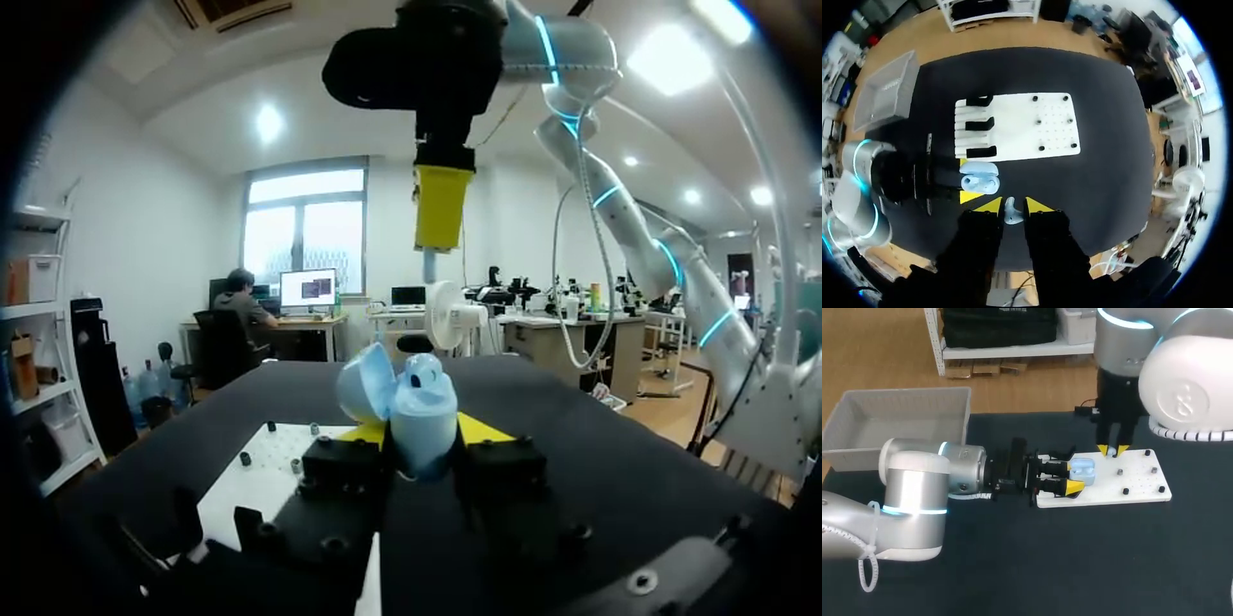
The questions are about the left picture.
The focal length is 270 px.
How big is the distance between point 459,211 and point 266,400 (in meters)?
0.432

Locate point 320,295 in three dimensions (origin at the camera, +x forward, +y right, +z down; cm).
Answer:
(230.3, -91.8, -16.0)

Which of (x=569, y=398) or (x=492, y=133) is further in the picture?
(x=492, y=133)

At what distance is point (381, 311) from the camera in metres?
2.158

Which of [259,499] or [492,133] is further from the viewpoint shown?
[492,133]

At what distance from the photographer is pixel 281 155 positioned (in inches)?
89.06

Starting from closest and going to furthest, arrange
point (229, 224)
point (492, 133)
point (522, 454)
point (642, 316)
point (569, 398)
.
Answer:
point (522, 454)
point (569, 398)
point (642, 316)
point (492, 133)
point (229, 224)

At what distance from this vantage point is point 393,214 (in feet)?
8.934

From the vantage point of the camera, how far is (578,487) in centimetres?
17.3

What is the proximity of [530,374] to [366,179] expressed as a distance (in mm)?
2822

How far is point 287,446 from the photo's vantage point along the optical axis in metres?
0.253

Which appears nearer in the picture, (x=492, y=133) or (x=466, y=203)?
(x=492, y=133)

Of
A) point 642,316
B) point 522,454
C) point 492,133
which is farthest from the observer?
point 492,133

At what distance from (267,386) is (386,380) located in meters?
0.466

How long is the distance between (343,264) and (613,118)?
10.187 ft

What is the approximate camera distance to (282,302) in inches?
89.32

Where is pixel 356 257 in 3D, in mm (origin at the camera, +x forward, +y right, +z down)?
(2806, -714, -606)

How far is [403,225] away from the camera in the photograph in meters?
2.734

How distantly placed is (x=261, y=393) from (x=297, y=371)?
156 millimetres

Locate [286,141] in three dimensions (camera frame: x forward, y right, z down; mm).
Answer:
(2019, -1337, -1695)

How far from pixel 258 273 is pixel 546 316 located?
9.886ft

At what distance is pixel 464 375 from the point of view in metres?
0.542

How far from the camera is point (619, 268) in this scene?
2.919 m
